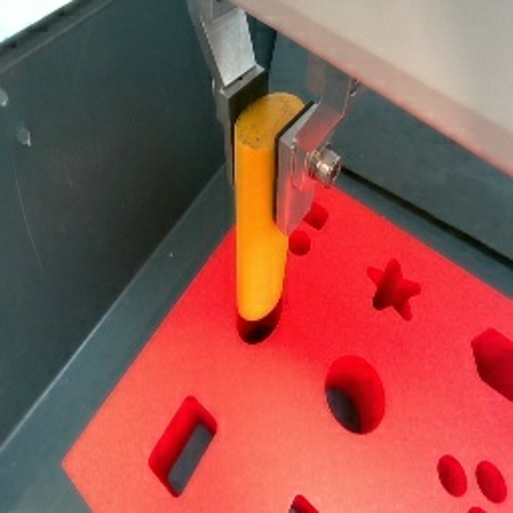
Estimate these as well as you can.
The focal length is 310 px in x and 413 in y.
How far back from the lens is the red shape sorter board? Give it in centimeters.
Its depth is about 18.8 cm.
